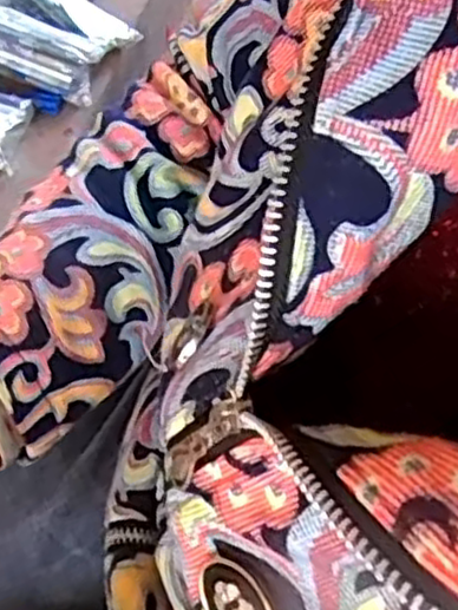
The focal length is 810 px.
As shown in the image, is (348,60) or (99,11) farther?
(99,11)

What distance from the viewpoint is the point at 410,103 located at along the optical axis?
164 mm

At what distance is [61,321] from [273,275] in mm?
147

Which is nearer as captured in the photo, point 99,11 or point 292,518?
point 292,518

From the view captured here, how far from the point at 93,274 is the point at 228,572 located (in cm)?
13.1

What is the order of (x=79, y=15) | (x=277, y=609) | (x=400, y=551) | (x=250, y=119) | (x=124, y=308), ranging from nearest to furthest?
(x=400, y=551)
(x=277, y=609)
(x=250, y=119)
(x=124, y=308)
(x=79, y=15)

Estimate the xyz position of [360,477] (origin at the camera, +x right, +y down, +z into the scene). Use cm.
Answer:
(2.3, 3.1, 16.0)

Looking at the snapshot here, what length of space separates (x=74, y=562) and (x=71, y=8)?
714 millimetres

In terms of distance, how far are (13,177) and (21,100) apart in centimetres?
9.8

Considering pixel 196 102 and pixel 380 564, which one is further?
pixel 196 102

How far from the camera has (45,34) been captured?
885 millimetres

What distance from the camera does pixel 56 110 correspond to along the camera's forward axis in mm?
885

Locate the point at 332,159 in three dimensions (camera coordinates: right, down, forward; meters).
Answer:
(0.022, -0.031, 0.172)

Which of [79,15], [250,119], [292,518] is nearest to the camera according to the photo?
[292,518]

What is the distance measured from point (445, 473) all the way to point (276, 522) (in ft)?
0.23

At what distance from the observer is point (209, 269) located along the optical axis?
27.3cm

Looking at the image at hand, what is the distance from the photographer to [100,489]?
0.43 metres

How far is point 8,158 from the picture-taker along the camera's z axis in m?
0.84

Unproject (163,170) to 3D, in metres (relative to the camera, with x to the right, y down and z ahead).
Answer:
(-0.028, -0.057, 0.345)

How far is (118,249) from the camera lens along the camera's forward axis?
1.077 ft

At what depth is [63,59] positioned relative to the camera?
2.870 ft

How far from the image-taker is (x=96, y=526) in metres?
0.43

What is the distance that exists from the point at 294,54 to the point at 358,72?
0.314 feet
